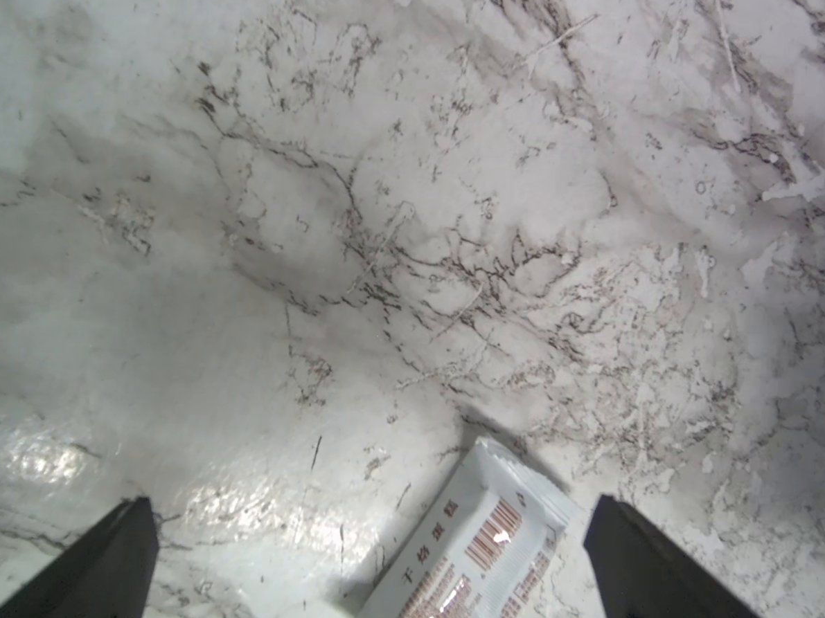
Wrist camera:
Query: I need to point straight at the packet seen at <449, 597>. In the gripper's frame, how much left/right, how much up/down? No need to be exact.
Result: 3 cm to the right; 7 cm down
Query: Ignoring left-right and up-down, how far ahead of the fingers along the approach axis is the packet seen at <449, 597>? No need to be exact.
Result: 2 cm
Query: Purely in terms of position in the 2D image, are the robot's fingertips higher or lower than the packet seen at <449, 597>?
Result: higher
